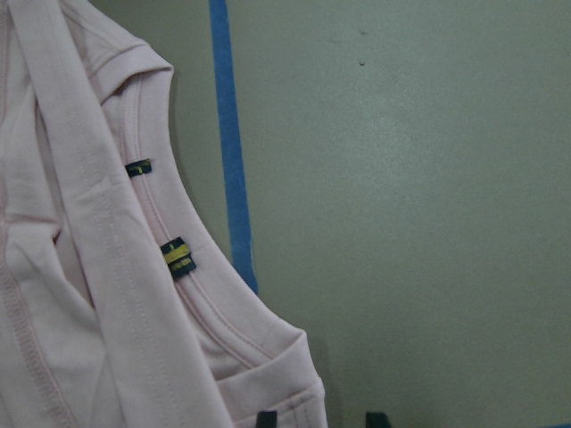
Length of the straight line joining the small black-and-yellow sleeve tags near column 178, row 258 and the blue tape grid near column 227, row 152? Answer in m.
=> It comes to 0.058m.
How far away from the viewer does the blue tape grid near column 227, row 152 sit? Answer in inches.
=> The depth is 8.1in.
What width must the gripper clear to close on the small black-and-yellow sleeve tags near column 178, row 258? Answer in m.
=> That'd be about 0.012m.
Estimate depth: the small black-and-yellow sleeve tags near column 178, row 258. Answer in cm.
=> Roughly 18.7cm.
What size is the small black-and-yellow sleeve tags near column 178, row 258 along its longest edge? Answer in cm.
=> My estimate is 1.7cm.
